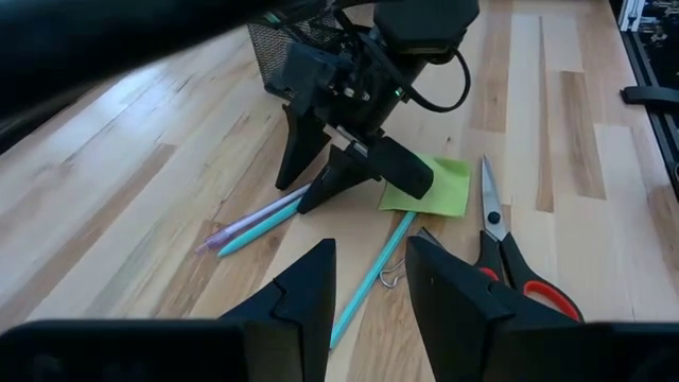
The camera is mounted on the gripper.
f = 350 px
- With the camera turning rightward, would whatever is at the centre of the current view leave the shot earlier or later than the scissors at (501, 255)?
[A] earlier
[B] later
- A
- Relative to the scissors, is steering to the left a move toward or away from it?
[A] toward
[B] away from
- B
